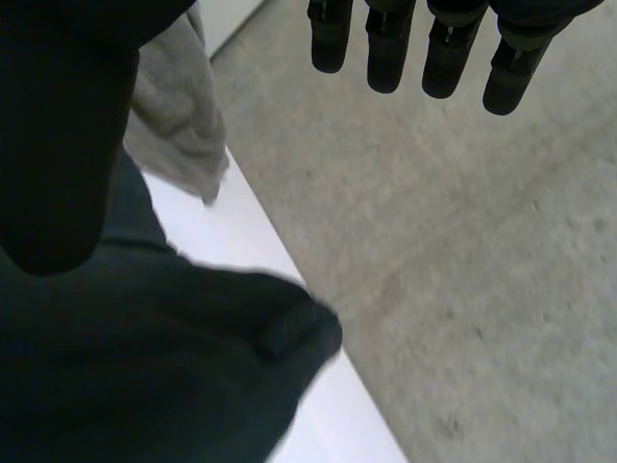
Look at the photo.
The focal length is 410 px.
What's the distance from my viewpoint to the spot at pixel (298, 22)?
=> Estimated at 75.7 cm.
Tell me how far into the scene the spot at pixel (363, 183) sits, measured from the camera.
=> Depth: 62.6 cm.
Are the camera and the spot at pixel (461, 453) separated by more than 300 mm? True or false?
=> True.
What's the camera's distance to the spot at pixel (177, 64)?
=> The depth is 46.0 cm.
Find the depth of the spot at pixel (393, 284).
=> That's 57.2 cm.
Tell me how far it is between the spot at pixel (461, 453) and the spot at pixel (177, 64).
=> About 56.4 cm.
